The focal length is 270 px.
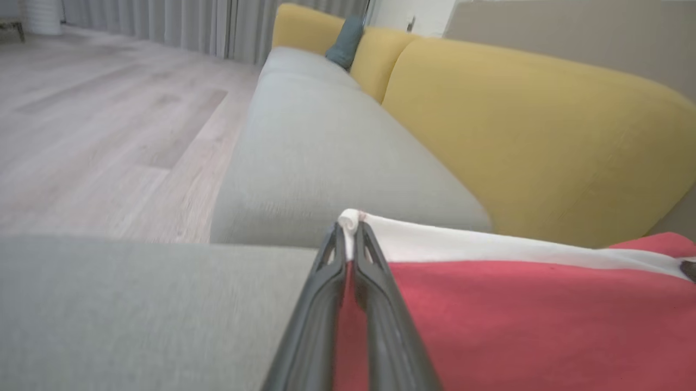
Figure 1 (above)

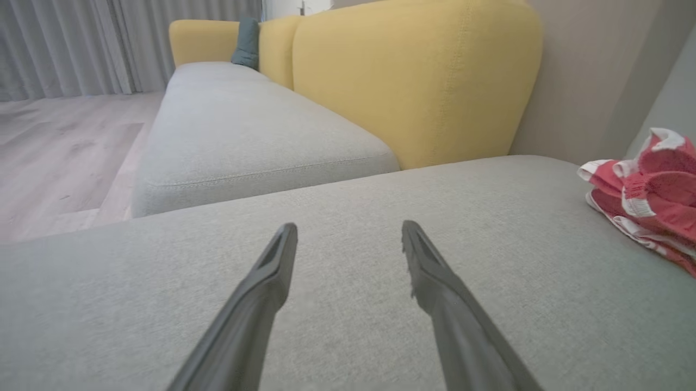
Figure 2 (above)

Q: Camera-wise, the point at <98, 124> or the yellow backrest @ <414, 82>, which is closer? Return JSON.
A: {"result": "yellow backrest @ <414, 82>"}
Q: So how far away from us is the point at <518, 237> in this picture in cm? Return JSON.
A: {"result_cm": 27.7}
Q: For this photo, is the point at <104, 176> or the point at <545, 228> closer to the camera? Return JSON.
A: {"result": "point at <545, 228>"}
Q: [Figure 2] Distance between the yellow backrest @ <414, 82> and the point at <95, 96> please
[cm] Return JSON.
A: {"result_cm": 347.6}
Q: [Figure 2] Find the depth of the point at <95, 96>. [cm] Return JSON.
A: {"result_cm": 258.8}
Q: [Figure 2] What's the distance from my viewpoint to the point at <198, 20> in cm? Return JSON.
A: {"result_cm": 214.7}
